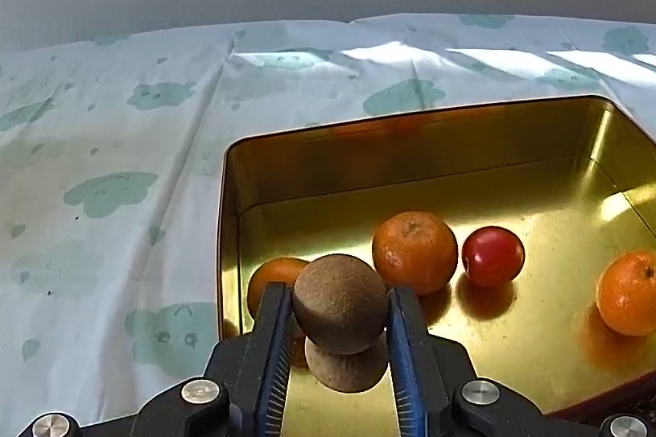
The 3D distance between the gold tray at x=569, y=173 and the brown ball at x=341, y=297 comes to 0.240 metres.
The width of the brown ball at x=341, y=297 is 0.022 metres.
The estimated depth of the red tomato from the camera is 0.222 metres.
